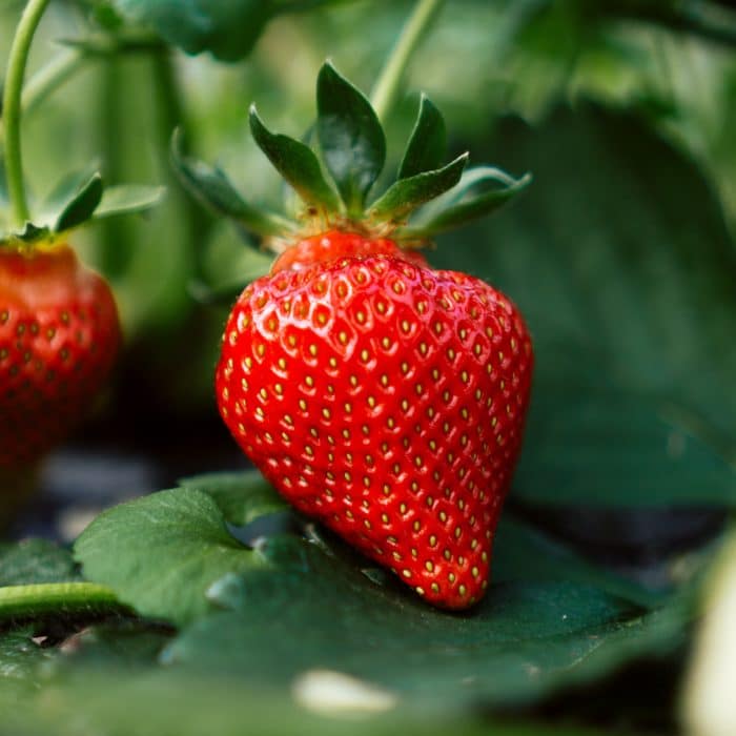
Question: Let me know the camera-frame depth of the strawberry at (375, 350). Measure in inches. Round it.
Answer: 6 in

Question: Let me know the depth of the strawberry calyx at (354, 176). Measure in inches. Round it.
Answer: 7 in

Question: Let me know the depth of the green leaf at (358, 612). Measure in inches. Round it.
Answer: 5 in

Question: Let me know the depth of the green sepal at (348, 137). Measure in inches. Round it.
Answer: 6 in

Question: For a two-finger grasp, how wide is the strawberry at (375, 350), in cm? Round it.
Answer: 3 cm

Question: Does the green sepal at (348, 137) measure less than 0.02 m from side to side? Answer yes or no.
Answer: Yes

